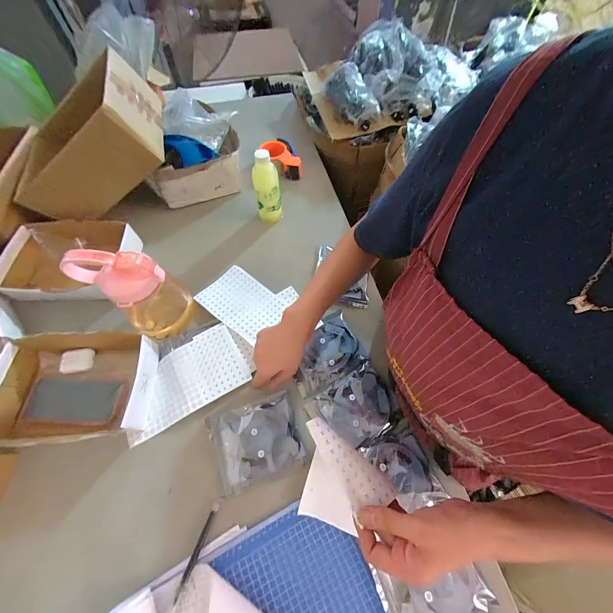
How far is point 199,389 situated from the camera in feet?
1.61

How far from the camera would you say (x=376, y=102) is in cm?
72.7

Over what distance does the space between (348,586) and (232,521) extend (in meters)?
0.19

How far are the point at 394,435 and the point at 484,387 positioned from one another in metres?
0.27

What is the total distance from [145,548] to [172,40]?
6.879 feet

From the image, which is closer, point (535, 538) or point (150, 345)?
point (535, 538)

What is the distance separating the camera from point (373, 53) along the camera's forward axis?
799 millimetres

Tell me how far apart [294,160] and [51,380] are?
741mm

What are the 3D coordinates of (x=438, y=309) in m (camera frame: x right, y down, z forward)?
(0.122, 0.003, 0.248)

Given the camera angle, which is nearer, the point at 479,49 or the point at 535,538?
the point at 535,538

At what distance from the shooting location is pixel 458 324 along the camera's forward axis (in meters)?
0.23

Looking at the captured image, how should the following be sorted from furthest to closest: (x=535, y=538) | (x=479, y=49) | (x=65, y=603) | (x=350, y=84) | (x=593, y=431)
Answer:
(x=479, y=49) → (x=350, y=84) → (x=65, y=603) → (x=535, y=538) → (x=593, y=431)

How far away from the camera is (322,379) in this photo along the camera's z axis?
1.661 ft

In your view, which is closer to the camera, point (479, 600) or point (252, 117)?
point (479, 600)

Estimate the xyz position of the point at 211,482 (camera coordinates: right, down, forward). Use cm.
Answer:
(-15.5, 28.6, 43.5)

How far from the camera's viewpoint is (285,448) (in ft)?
1.49

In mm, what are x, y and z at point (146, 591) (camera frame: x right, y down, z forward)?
(-215, 382, 359)

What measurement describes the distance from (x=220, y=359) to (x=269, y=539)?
0.965 feet

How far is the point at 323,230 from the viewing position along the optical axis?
72.3 cm

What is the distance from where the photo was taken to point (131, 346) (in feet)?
1.76

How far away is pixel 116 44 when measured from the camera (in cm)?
90.0

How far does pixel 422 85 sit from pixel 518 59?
1.639 ft

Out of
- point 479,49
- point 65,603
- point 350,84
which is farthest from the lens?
point 479,49
